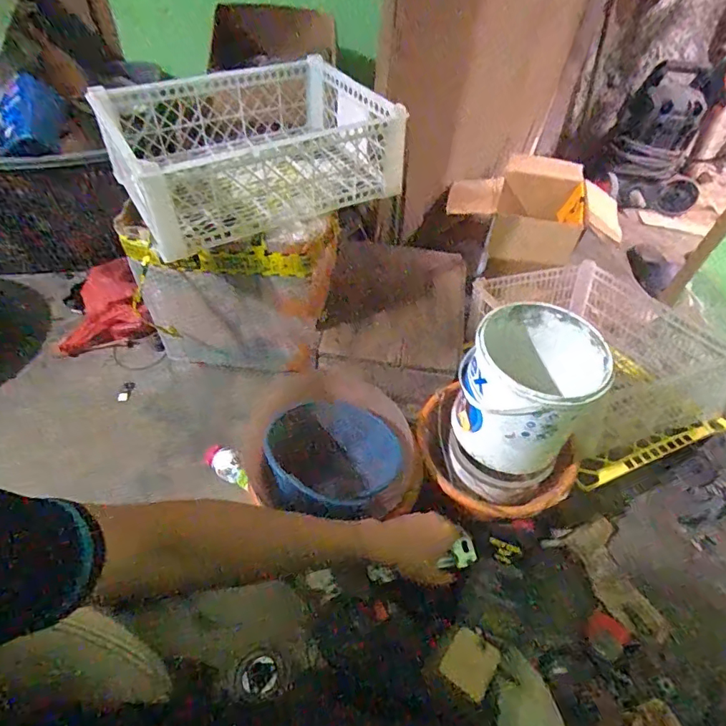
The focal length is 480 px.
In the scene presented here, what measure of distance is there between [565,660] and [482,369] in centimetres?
46.2

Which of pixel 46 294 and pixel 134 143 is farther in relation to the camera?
pixel 46 294

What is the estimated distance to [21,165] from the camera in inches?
34.74

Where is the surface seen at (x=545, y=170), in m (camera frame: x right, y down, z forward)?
(0.468, -0.496, 1.242)

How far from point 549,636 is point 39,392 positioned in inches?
39.45

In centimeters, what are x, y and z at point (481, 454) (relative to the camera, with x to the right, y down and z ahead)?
(18.3, 14.1, 74.5)

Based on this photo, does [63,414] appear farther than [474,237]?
No

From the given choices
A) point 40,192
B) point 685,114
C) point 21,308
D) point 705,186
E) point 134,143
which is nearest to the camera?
point 134,143

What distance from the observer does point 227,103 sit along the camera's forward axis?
854 millimetres

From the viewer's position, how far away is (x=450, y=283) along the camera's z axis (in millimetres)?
1067

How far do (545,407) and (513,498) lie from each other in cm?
20.4

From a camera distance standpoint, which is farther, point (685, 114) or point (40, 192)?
point (685, 114)

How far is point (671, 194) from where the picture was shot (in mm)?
1518

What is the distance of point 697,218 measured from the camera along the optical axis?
5.034ft

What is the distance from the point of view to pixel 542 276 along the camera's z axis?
1.09 meters

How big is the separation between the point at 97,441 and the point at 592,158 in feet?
5.35

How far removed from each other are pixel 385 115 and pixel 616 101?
1.07m

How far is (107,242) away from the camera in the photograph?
1.01 meters

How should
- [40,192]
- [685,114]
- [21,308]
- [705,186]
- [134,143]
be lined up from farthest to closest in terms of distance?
[705,186]
[685,114]
[21,308]
[40,192]
[134,143]

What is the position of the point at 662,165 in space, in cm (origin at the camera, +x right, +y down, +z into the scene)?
(90.6, -59.8, 146.0)

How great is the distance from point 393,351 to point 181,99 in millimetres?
582

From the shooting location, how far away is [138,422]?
95.7cm

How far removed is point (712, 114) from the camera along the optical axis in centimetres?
147.2
